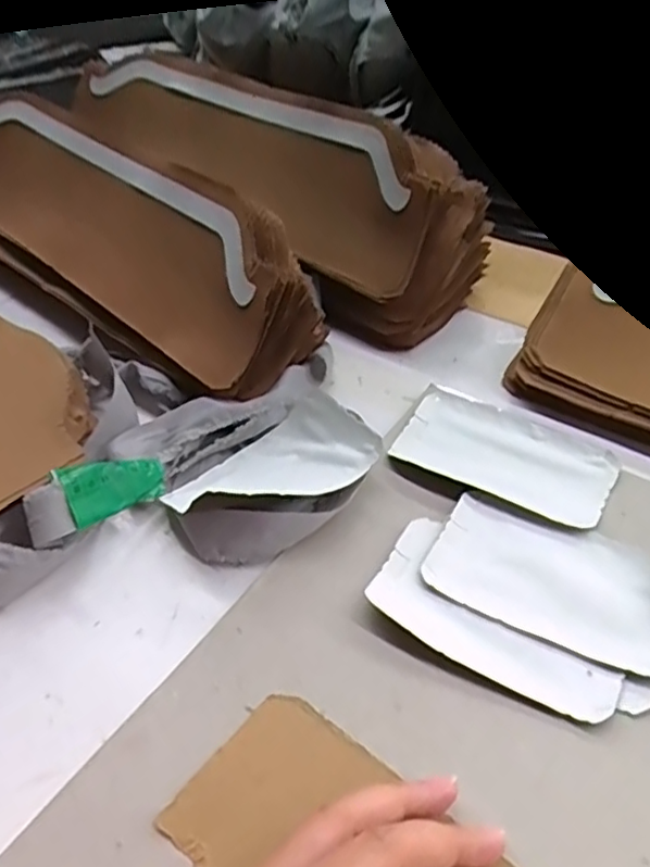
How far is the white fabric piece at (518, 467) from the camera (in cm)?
39.2
